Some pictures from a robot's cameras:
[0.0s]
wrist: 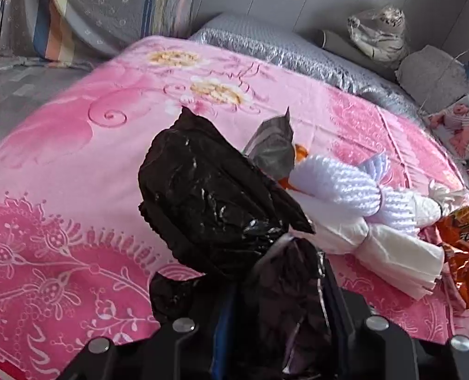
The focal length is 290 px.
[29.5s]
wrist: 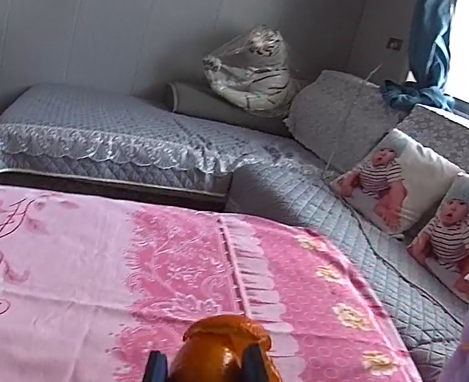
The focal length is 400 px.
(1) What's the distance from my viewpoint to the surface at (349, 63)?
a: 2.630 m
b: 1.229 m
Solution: a
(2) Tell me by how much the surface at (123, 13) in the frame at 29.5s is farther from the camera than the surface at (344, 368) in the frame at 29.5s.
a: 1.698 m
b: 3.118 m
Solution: a
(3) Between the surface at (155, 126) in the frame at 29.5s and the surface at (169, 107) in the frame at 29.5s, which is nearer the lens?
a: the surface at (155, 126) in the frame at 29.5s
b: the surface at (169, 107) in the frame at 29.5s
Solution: a
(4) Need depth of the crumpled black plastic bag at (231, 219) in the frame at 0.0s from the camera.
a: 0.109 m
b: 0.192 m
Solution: a
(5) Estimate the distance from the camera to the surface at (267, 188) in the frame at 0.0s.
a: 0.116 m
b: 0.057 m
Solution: a
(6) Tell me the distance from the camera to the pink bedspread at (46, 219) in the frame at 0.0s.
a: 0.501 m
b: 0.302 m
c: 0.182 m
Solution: c
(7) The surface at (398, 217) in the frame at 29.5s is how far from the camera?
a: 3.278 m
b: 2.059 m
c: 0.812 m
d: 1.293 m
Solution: d
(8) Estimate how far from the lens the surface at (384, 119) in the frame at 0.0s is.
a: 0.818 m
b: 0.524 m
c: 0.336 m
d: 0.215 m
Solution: b
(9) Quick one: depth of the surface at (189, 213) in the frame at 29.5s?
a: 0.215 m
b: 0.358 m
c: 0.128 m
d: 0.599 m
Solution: d
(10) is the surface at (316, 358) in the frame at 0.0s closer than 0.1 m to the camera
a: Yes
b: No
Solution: a
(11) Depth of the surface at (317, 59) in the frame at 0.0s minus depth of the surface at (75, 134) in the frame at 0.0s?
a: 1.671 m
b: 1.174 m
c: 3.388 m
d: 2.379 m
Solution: b
